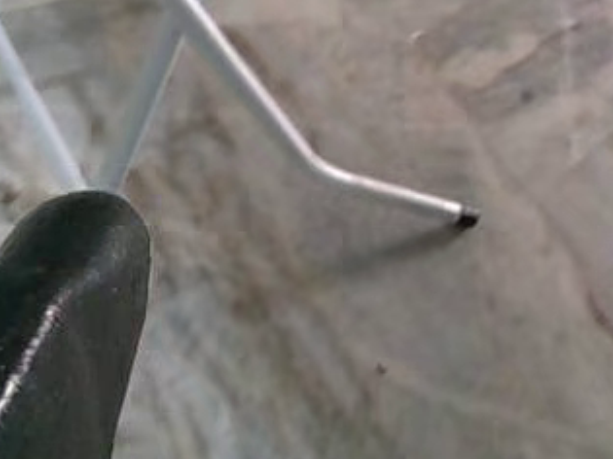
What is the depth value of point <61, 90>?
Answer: roughly 1079 mm
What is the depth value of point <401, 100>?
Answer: roughly 1111 mm
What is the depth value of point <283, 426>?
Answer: roughly 830 mm
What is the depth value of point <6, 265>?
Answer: roughly 79 mm
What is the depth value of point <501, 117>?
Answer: roughly 1103 mm
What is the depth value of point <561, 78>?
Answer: roughly 1158 mm
